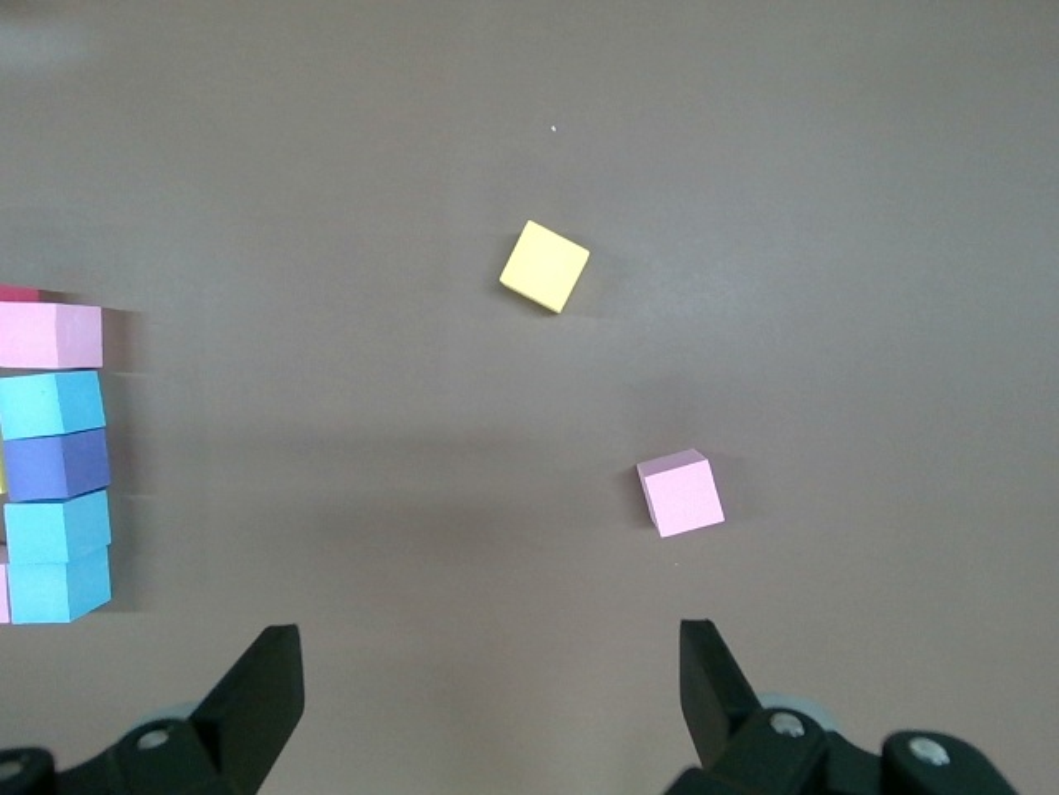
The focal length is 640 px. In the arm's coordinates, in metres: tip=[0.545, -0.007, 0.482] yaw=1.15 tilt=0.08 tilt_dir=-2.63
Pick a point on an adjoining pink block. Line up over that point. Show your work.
Adjoining pink block: at (679, 484)
Spot straight below the gripper: (549, 426)
Offset right in the picture ≈ 0.119 m
Offset up in the picture ≈ -0.048 m
Picture right, in the arm's axes = (cos(yaw), sin(yaw)) = (cos(1.15), sin(1.15)) = (0.408, 0.913)
Picture up, in the arm's axes = (-sin(yaw), cos(yaw)) = (-0.913, 0.408)
Move = offset right × picture right + offset up × picture up = 0.119 × (0.408, 0.913) + (-0.048) × (-0.913, 0.408) = (0.092, 0.089) m
New position = tip + move = (0.545, -0.007) + (0.092, 0.089) = (0.637, 0.082) m
Length of the move = √(0.092² + 0.089²) = 0.128 m
Lined up before the move (within 0.02 m)? 0.128 ≥ 0.02, so no
